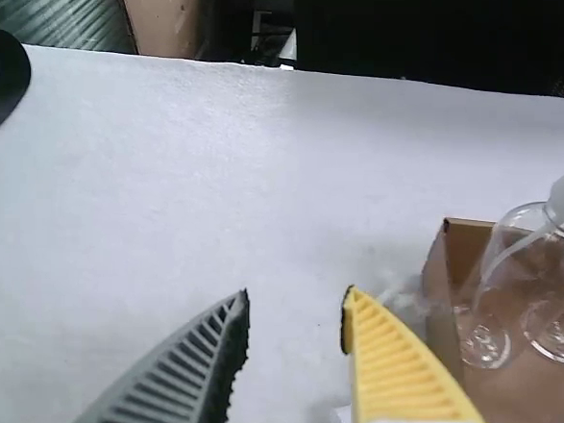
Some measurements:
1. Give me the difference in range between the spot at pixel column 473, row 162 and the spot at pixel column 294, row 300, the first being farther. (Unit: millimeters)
The extra depth of the spot at pixel column 473, row 162 over the spot at pixel column 294, row 300 is 87 mm.
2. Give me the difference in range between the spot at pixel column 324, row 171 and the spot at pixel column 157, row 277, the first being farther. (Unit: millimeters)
The extra depth of the spot at pixel column 324, row 171 over the spot at pixel column 157, row 277 is 69 mm.
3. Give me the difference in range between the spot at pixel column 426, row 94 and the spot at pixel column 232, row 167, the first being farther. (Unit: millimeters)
The extra depth of the spot at pixel column 426, row 94 over the spot at pixel column 232, row 167 is 77 mm.
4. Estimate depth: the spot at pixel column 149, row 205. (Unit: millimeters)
Relative to the camera, the spot at pixel column 149, row 205 sits at a depth of 310 mm.
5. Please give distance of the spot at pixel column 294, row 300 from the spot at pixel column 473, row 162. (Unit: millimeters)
The spot at pixel column 294, row 300 and the spot at pixel column 473, row 162 are 196 mm apart.
